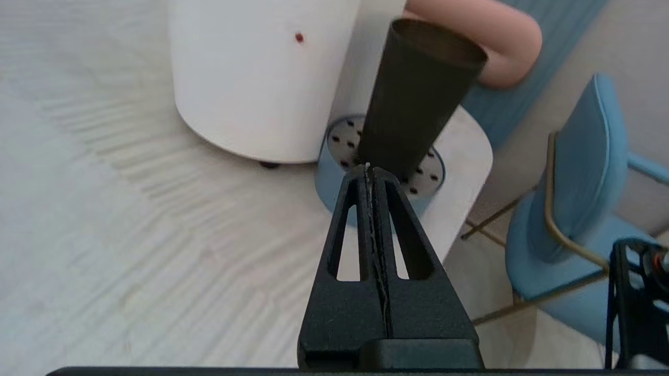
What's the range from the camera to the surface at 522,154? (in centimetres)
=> 119.5 cm
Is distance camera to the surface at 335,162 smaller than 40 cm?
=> yes
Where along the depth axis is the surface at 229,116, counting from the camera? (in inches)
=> 12.0 in
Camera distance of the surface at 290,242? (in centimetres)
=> 29.1 cm
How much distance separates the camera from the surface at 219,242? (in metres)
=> 0.277 m
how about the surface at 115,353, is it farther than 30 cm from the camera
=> no
